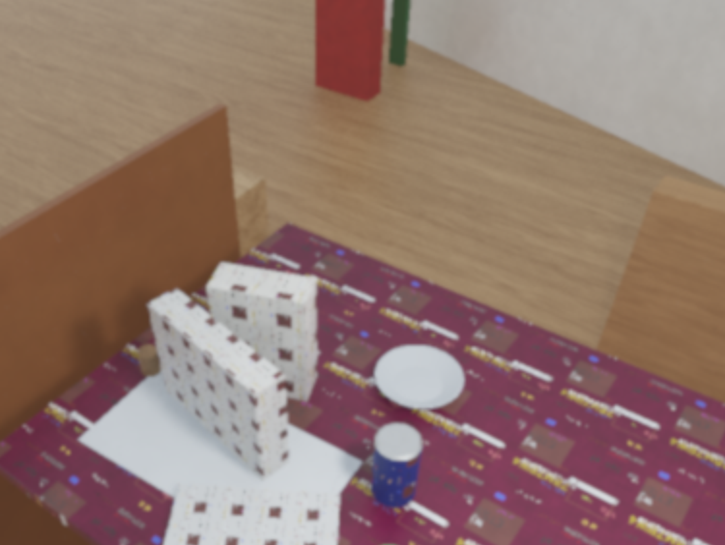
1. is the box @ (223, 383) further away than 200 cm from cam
no
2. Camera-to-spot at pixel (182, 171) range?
154.8 cm
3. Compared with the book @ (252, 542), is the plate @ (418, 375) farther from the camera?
yes
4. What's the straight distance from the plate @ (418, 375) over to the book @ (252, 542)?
42.8 cm
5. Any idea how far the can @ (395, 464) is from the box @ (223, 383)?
26.8 cm
